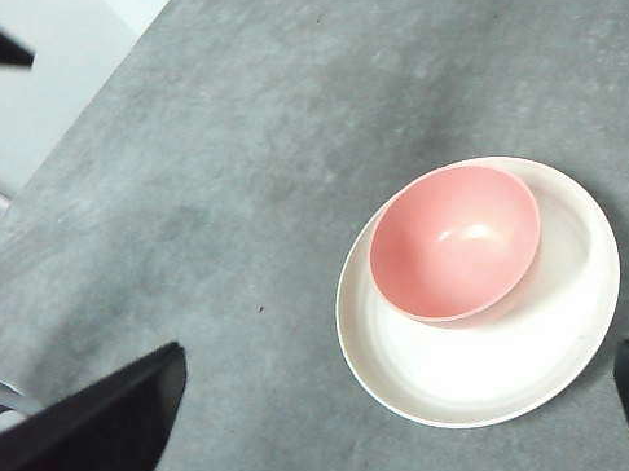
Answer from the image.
1. How far must the end effector move forward until its tips are level with the bowl @ (x=454, y=241)?
[A] 30.6cm
[B] 64.5cm
[A] 30.6cm
2. What lateral offset separates the bowl @ (x=454, y=241) from the gripper's fingertips?
[A] left 4.2cm
[B] right 4.2cm
[B] right 4.2cm
3. How far in front of the end effector tip, along its axis, is the plate @ (x=519, y=364)?
[A] 11.9cm
[B] 21.0cm
[B] 21.0cm
